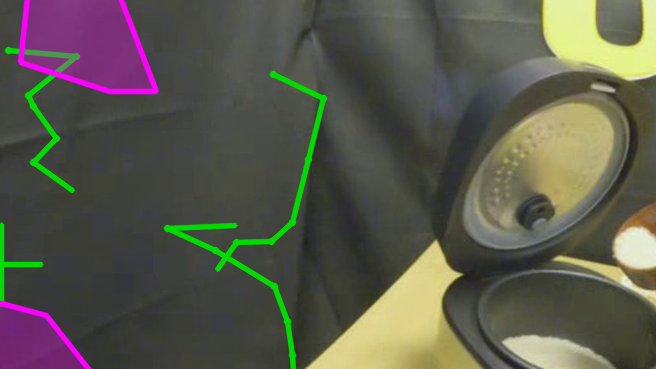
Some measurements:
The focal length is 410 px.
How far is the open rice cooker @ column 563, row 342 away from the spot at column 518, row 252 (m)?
0.18 m
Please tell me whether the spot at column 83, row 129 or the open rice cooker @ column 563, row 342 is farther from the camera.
the spot at column 83, row 129
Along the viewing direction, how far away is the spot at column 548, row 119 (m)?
0.35 m
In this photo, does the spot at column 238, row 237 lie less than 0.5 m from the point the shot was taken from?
no
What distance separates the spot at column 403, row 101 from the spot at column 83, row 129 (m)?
0.71 m
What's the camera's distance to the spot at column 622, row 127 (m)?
0.35 m
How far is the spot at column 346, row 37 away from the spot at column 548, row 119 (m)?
0.74 m
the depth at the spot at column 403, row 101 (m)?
0.95 m
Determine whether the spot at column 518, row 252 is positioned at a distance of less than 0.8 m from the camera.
yes
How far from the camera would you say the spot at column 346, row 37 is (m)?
0.97 m
